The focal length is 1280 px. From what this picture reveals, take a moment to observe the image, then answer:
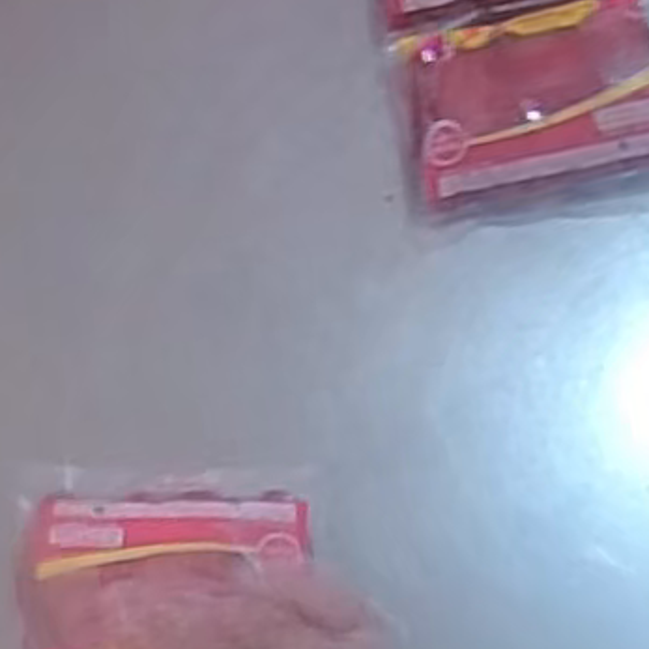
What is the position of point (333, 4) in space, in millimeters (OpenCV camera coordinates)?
(5, -172, 696)

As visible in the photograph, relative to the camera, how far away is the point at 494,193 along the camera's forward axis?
0.646m

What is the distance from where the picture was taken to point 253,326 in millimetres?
672

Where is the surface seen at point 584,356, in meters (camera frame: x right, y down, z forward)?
(0.128, 0.016, 0.643)

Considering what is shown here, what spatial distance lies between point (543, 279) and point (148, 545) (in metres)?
0.235

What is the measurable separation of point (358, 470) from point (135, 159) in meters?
0.212

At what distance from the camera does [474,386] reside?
2.085ft

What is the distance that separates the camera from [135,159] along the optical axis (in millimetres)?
699

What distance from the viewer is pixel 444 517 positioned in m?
0.621

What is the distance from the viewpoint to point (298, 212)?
679mm

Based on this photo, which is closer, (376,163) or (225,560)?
(225,560)

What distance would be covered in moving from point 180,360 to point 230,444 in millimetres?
55

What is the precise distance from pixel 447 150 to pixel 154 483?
21.8cm

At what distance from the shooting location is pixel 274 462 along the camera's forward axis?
2.117 ft

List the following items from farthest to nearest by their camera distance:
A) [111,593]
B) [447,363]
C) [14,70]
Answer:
[14,70]
[447,363]
[111,593]

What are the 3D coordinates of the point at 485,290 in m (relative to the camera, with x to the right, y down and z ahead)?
(0.080, -0.017, 0.648)

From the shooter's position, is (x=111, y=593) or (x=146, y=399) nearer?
(x=111, y=593)

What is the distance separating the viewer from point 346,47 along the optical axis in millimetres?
689

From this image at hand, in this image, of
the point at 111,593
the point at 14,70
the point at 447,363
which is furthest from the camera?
the point at 14,70

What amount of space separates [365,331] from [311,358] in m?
0.031

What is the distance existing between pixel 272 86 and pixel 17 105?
141 millimetres

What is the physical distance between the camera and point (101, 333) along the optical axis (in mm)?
684
